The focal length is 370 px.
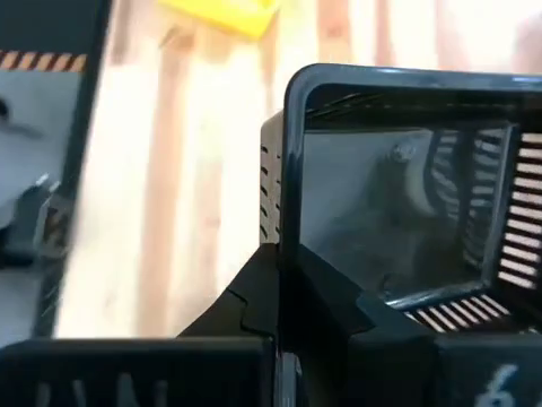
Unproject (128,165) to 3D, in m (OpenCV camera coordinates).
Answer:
(-0.137, -0.036, 0.349)

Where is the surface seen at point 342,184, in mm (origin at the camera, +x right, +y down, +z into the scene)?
(35, -9, 182)

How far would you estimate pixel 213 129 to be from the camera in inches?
14.38

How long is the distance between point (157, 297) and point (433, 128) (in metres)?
0.254

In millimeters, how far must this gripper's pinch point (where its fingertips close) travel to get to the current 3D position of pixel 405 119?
103

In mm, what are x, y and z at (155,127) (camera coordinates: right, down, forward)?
(-115, -75, 361)

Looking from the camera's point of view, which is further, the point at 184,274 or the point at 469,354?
the point at 184,274

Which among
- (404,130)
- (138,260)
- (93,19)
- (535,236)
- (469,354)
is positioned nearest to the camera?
(469,354)

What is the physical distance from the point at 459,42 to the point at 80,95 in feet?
1.337

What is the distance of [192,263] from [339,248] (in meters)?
0.181

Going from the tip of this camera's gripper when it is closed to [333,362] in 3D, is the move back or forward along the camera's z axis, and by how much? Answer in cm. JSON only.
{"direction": "back", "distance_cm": 4.5}

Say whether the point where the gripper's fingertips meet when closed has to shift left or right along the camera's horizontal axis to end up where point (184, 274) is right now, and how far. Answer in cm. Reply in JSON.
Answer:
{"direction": "left", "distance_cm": 8.3}

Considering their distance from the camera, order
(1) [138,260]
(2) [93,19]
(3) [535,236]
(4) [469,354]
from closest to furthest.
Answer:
(4) [469,354] → (3) [535,236] → (1) [138,260] → (2) [93,19]

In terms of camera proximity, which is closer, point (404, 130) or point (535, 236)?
point (404, 130)

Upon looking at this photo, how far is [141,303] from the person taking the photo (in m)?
0.318

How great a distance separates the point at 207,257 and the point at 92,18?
28.7 centimetres

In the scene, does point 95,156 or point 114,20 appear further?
point 114,20

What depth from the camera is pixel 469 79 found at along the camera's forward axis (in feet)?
0.342

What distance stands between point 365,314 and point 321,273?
0.020 meters

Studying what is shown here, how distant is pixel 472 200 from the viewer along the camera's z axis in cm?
21.1

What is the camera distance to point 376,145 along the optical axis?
186 millimetres

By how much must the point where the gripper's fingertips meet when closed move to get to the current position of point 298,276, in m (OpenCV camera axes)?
(0.001, -0.001, -0.023)

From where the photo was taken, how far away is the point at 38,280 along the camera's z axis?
0.317 meters

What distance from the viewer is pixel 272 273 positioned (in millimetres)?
86

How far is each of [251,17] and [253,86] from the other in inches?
2.71

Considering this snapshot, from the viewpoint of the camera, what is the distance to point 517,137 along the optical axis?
0.213 metres

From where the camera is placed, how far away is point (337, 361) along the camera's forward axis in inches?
2.46
